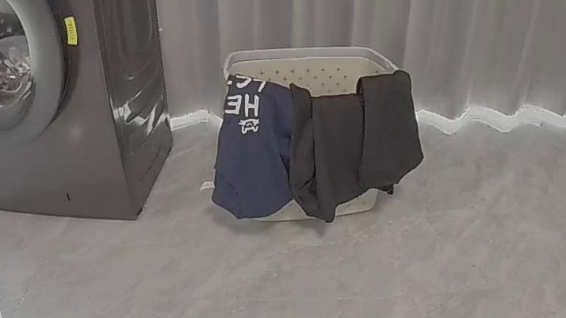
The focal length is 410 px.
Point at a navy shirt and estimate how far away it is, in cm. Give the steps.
Location: (260, 110)
Opposite edges: (249, 218), (263, 81)
Apparent size = sqrt((263 - 249)^2 + (218 - 81)^2) = 138 px
Actual size ≈ 27.9 cm
Distance = focal length * actual size / apparent size = 410 * 27.9 / 138 = 82.9 cm
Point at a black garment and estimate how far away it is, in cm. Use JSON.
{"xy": [355, 144], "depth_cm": 84.6}
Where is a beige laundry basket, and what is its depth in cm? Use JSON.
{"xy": [329, 72], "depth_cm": 106.7}
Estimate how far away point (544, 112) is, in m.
1.446
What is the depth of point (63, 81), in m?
0.757
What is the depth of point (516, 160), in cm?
119.8
